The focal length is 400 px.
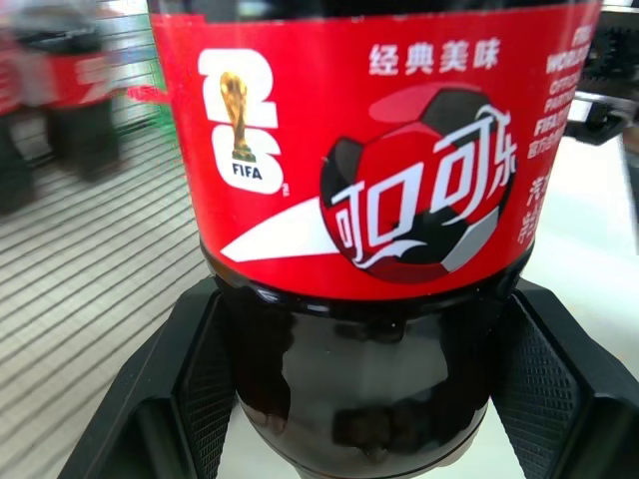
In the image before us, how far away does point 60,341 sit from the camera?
211mm

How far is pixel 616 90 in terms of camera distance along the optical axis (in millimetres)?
138

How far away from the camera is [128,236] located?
277mm

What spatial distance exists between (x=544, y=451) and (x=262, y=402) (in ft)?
0.16

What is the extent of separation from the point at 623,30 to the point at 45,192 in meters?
0.35

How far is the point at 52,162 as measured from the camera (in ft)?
0.94

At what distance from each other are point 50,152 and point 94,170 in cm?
3.0

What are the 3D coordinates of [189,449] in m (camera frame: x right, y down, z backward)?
(-0.021, 0.034, -0.063)

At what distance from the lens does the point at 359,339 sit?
6.1 centimetres

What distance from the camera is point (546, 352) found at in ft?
0.21

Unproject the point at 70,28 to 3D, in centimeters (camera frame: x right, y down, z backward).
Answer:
(-15.3, -13.2, -24.2)

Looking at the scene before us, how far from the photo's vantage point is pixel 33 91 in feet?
0.82

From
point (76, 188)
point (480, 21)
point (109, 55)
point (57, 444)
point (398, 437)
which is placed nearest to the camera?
point (480, 21)

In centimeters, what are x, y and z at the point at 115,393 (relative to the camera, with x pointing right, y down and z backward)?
(-3.1, 2.3, -5.9)

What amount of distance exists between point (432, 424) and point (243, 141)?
0.06 metres

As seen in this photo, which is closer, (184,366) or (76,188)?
(184,366)

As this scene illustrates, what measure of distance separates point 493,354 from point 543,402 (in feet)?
0.05

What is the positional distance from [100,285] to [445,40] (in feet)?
0.83

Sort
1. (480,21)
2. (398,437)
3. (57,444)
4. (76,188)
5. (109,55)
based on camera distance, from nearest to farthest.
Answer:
(480,21), (398,437), (57,444), (109,55), (76,188)

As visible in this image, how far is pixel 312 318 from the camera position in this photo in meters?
0.06

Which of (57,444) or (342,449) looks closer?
(342,449)

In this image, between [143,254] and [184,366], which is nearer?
[184,366]

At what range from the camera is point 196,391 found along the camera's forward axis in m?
0.06
